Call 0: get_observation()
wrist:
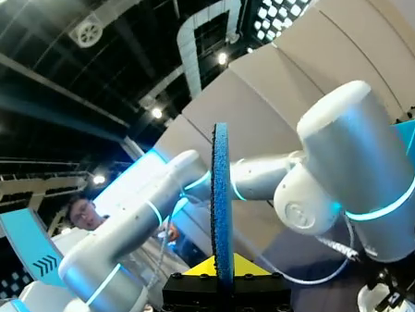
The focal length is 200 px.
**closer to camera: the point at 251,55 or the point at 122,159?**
That's the point at 251,55.

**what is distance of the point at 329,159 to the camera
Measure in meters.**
It's 0.14 m away.

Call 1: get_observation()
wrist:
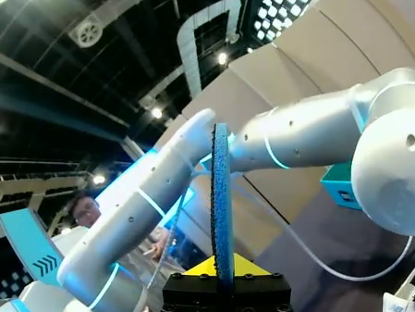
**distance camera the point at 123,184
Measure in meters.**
1.70 m from the camera.

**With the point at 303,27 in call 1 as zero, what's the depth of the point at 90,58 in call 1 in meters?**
by 1.82 m

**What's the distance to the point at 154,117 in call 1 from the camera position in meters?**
Looks like 6.76 m.

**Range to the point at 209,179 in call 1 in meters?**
About 1.98 m.

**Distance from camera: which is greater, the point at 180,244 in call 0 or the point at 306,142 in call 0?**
That would be the point at 180,244 in call 0.

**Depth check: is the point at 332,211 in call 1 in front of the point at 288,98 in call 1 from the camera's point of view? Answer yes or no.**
Yes

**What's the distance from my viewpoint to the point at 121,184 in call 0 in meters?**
1.69 m from the camera.

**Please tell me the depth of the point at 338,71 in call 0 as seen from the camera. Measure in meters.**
It's about 1.77 m away.

